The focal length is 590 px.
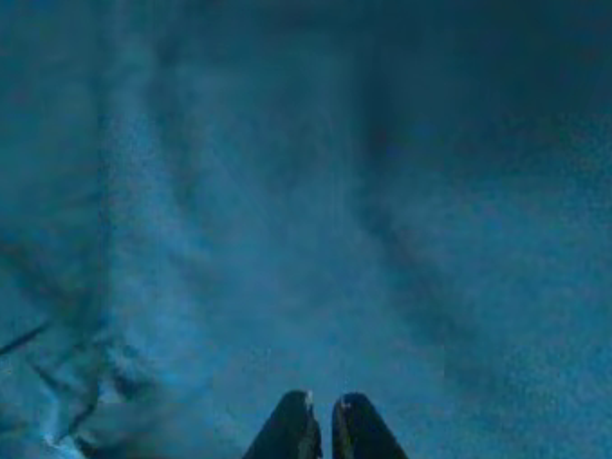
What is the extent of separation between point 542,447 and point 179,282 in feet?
0.41

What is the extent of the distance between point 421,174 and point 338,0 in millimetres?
51

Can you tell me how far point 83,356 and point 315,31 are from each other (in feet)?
0.53

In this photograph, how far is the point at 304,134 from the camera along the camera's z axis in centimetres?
16.8

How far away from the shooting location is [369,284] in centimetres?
16.6

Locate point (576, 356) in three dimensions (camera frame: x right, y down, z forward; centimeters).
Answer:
(6.4, 3.0, 13.7)

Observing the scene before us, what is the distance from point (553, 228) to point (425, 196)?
0.106 feet

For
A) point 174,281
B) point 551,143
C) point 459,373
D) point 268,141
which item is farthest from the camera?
point 174,281

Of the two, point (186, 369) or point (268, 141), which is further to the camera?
point (186, 369)

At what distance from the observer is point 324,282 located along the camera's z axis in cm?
17.4

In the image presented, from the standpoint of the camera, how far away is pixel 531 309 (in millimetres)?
141

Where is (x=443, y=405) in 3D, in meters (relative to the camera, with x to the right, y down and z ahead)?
(0.037, 0.048, 0.160)

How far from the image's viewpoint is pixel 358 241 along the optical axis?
0.539 feet

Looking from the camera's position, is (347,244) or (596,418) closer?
(596,418)

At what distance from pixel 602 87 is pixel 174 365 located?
163mm

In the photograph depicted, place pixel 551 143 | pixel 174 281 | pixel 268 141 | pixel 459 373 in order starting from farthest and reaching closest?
pixel 174 281
pixel 268 141
pixel 459 373
pixel 551 143

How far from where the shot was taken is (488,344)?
149 mm

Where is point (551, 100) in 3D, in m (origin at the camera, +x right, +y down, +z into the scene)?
(0.056, -0.029, 0.131)

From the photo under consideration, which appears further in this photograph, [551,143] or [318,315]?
[318,315]

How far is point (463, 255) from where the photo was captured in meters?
0.15

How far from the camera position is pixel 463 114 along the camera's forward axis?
0.465ft

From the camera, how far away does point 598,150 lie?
0.13 meters

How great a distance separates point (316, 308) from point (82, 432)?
0.420 feet
